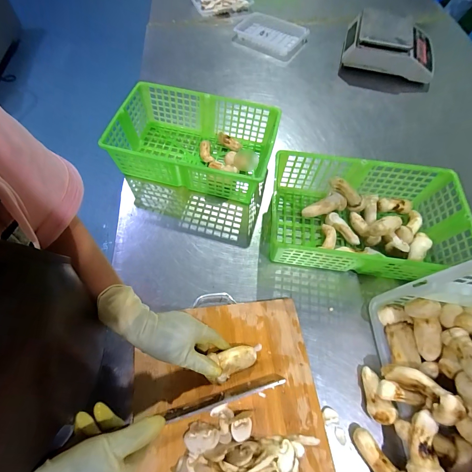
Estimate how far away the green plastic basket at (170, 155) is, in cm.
62.0
